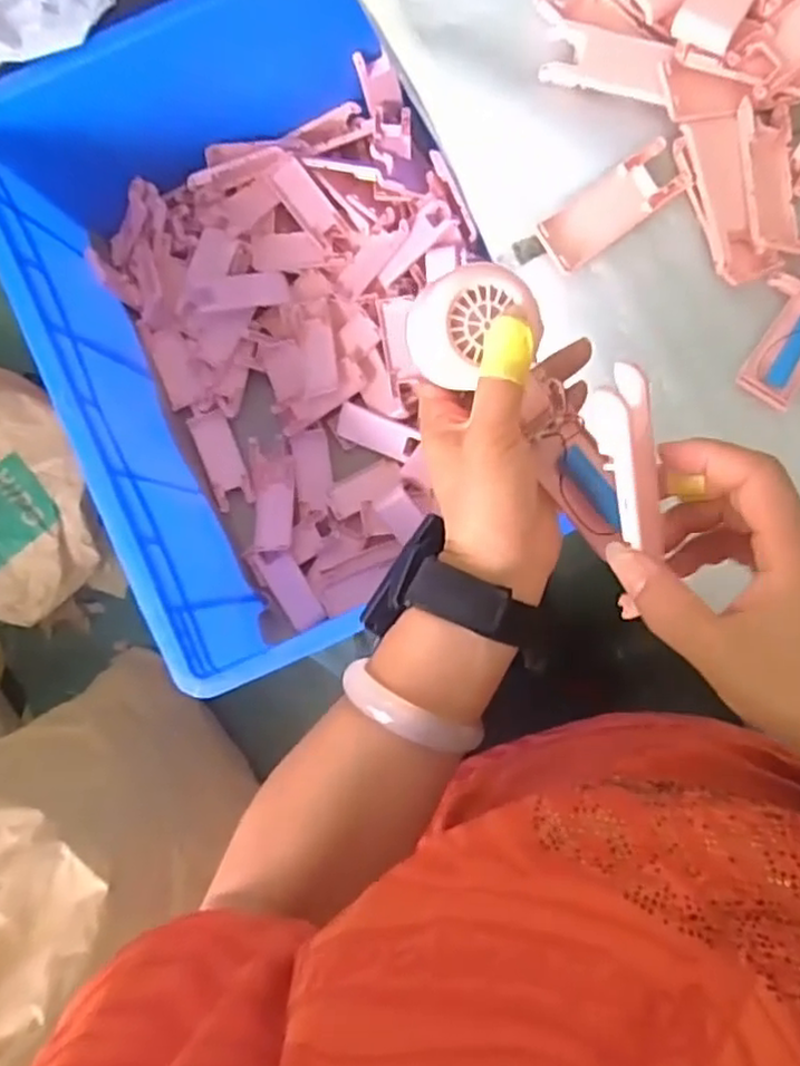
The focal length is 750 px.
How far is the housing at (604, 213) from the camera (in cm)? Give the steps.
Edge pixels: (539, 240), (668, 144)
Actual size ~ 11.0 cm
Apparent size = sqrt((668 - 539)**2 + (240 - 144)**2) = 161 px
Distance from the camera = focal length * actual size / apparent size = 750 * 11.0 / 161 = 51.2 cm
